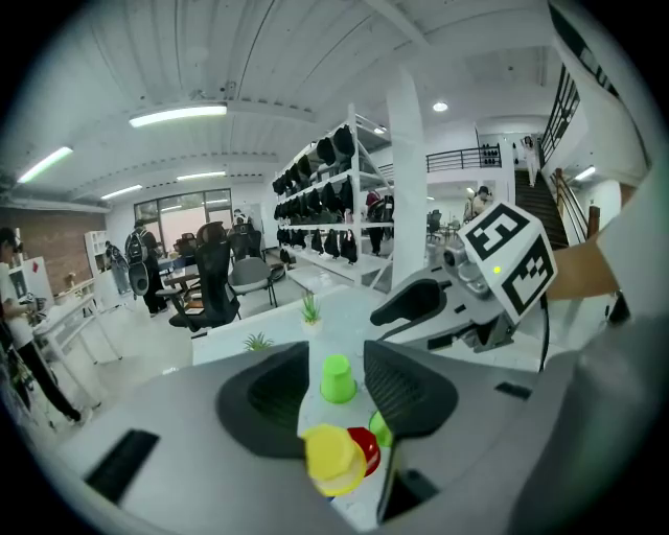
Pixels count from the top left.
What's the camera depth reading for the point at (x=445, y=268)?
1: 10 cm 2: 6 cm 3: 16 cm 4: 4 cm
3

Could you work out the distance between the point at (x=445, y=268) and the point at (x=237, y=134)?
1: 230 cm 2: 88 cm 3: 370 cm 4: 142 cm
3

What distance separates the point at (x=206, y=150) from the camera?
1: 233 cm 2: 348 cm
1

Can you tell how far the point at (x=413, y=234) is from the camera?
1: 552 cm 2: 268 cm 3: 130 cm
3

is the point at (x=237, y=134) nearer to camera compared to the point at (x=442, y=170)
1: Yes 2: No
1

